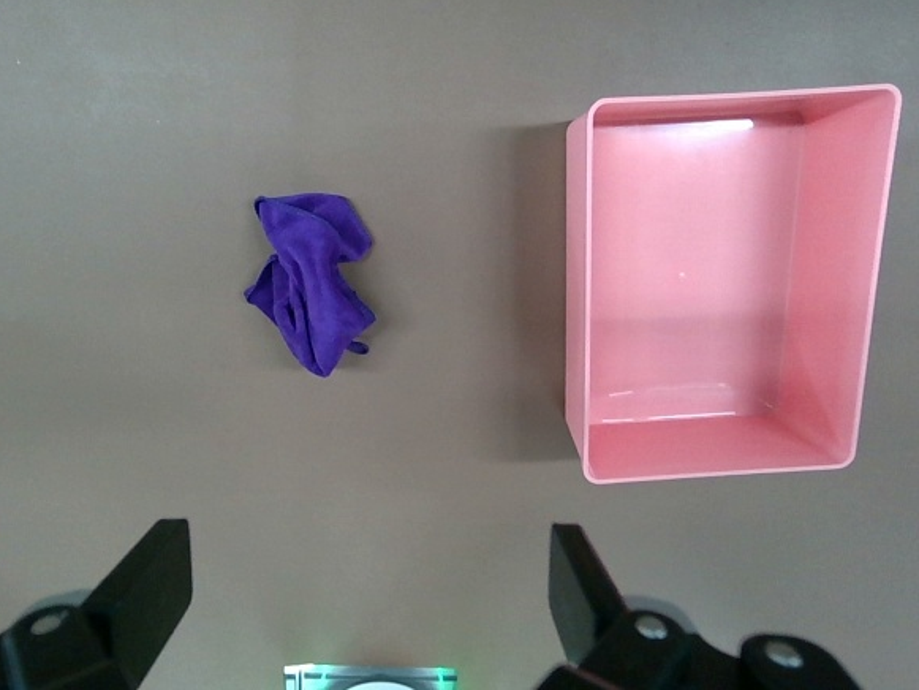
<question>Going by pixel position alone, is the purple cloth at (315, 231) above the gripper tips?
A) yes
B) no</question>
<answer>A</answer>
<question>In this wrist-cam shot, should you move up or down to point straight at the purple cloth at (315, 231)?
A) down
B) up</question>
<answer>B</answer>
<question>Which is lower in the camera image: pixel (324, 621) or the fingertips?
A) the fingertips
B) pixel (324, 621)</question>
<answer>B</answer>
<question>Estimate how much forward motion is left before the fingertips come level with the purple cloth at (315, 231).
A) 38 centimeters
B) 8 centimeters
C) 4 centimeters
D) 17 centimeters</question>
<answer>A</answer>
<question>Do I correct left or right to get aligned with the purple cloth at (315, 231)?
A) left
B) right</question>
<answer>A</answer>
